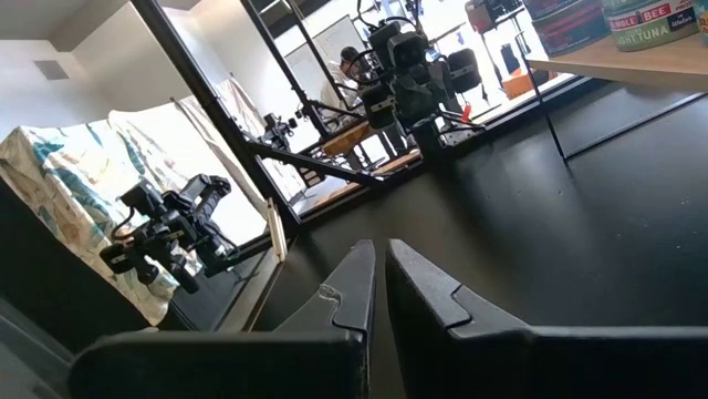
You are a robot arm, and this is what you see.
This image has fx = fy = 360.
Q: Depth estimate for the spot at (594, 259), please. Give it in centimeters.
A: 32.0 cm.
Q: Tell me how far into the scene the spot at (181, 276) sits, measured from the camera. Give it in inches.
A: 32.2 in.
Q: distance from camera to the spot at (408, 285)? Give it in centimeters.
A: 7.9 cm.
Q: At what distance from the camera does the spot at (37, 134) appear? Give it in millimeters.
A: 2250 mm.
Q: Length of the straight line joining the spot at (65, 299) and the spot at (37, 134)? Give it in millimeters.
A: 1079 mm.
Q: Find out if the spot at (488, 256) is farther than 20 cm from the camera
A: Yes.
